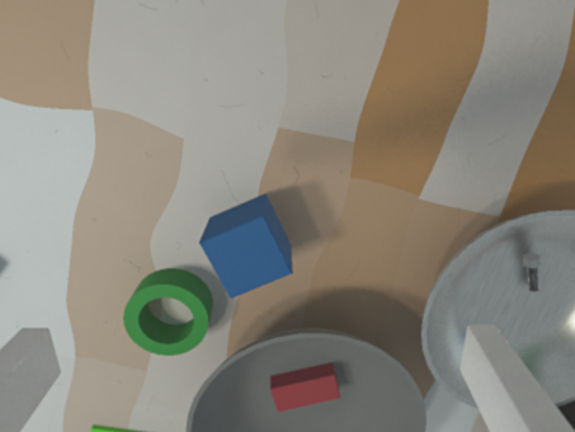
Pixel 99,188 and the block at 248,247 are 3.8 in apart.
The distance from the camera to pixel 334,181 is 9.4 in.
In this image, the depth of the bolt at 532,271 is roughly 9.9 in.
